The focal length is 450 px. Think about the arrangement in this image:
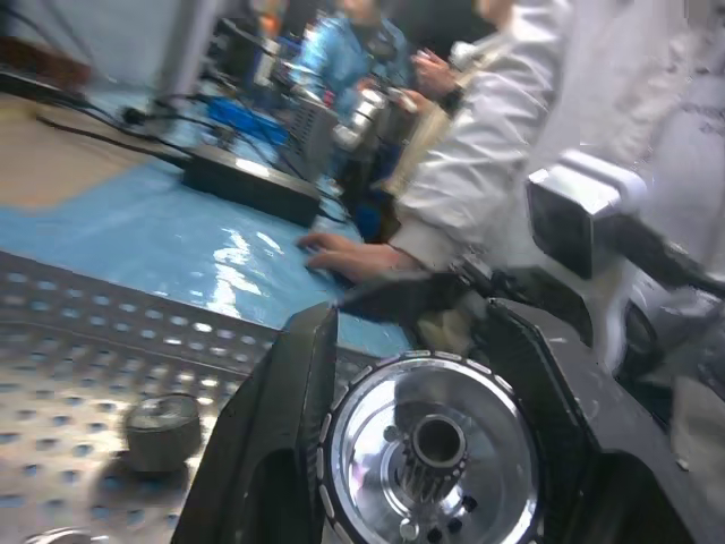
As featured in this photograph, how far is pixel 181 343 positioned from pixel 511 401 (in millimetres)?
253

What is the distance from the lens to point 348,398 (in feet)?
0.265

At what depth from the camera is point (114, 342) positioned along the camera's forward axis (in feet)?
0.900

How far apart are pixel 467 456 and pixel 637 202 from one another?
0.155 m

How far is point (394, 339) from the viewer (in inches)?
19.04

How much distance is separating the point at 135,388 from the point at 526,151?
0.502 m

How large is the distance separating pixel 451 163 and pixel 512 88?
124 mm

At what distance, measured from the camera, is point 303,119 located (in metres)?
0.908

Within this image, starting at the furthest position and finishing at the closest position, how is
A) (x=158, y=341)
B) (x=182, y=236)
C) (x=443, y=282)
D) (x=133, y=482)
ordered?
(x=182, y=236), (x=158, y=341), (x=443, y=282), (x=133, y=482)

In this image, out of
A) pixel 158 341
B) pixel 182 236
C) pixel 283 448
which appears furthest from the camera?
pixel 182 236

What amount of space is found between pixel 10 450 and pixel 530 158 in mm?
559

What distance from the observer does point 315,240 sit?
0.601 m

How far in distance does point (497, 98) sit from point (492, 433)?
22.20 inches

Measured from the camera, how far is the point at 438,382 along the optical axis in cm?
8.4

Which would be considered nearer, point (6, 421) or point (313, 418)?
point (313, 418)

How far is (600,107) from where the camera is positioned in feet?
1.642

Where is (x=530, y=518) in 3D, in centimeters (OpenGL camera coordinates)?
(2.6, -3.8, -6.9)

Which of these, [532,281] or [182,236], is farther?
[182,236]

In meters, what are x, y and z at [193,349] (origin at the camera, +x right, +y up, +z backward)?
(-0.111, -0.049, -0.288)

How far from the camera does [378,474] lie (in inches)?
2.96

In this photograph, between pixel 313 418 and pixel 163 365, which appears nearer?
pixel 313 418

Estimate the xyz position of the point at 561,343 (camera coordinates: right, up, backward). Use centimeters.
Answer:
(3.4, -1.2, -7.6)

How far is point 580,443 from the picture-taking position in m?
0.063
